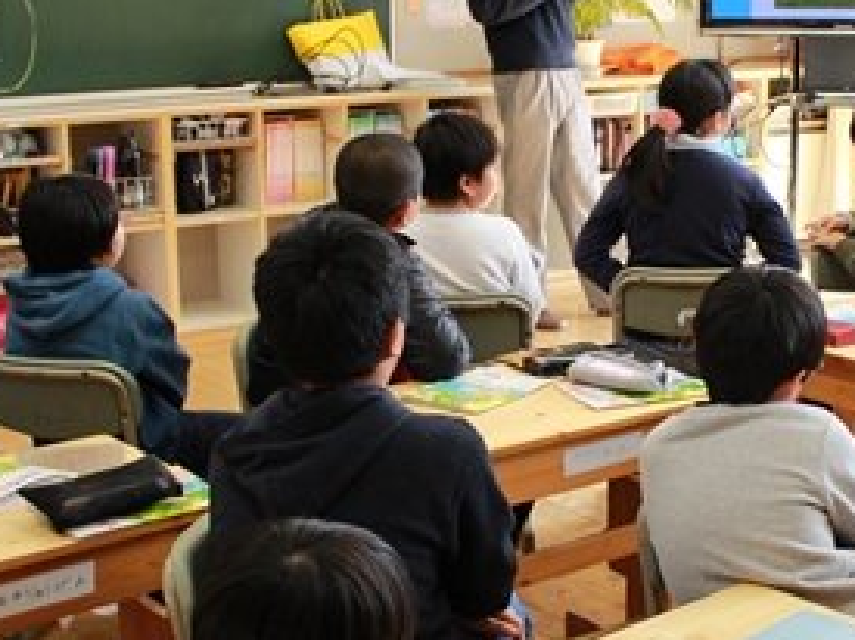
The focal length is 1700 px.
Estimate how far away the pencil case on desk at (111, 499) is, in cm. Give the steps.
Opposite edges: (40, 512), (175, 476)
Real size ≈ 22.3 cm
Apparent size = √((175 − 40)² + (512 − 476)²) = 140 px
Depth = focal length × real size ÷ apparent size = 1700 × 22.3 ÷ 140 = 270.8 cm
